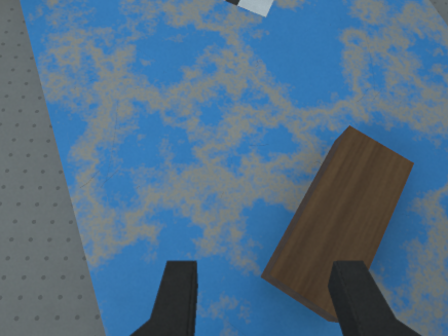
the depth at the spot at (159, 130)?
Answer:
197 millimetres
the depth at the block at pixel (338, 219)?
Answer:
170 millimetres
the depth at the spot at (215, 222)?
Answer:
182 millimetres
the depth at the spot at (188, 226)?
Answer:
180 millimetres
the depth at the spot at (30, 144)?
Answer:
187 millimetres
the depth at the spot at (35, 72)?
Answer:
203 millimetres
